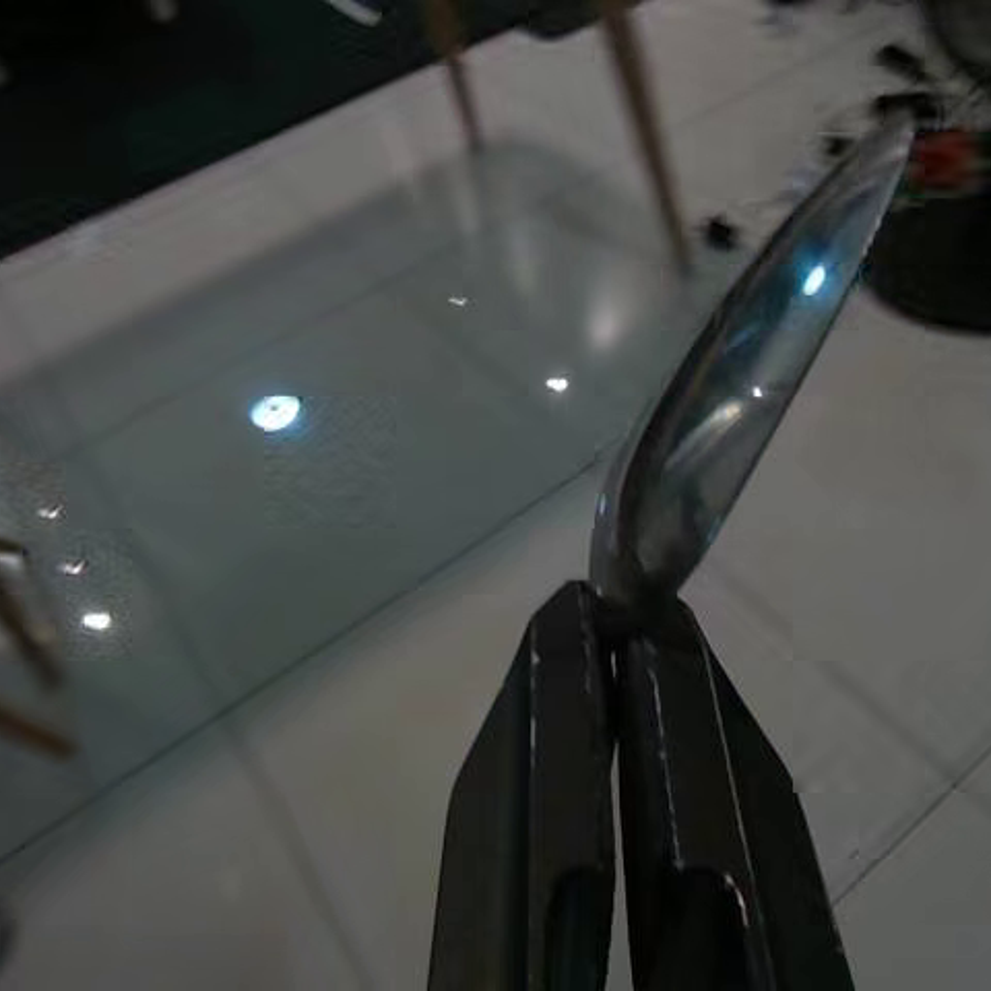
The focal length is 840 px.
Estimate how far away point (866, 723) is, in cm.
83.6
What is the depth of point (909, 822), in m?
0.784
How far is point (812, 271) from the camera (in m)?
0.112
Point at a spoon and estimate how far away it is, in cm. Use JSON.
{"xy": [748, 393], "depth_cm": 10.5}
